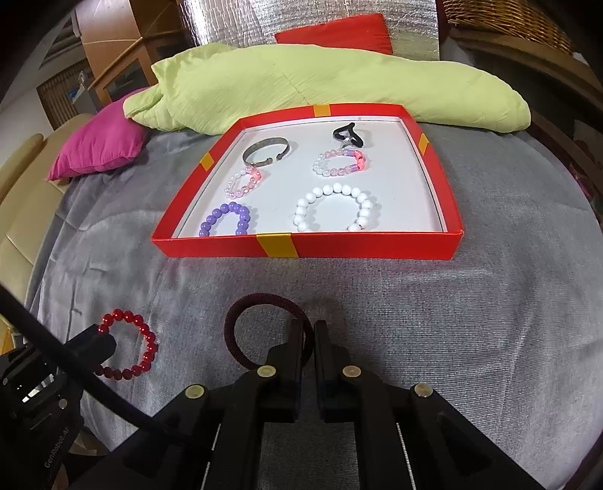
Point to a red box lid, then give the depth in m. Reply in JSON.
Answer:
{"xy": [377, 247], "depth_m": 0.149}

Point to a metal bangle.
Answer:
[265,151]

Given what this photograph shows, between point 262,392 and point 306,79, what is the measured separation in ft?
1.344

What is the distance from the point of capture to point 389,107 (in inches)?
10.62

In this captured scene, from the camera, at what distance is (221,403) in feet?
0.211

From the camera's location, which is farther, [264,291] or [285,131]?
[285,131]

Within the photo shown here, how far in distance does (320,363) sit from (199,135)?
1.703ft

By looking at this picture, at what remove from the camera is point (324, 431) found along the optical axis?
107 millimetres

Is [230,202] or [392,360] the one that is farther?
[230,202]

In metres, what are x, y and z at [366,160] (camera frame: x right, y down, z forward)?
(0.066, -0.113, 0.226)

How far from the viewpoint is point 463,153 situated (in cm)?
22.9

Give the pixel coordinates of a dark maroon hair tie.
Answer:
(241, 328)

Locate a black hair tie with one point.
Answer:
(348, 135)

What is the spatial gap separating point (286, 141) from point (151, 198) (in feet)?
0.764

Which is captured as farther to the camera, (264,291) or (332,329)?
(264,291)

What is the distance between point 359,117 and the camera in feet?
0.959

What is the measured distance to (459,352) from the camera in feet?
0.370

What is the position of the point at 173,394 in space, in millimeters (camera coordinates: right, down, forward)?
(-98, 96, 131)

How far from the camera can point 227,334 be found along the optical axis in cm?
12.2

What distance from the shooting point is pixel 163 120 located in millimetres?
365
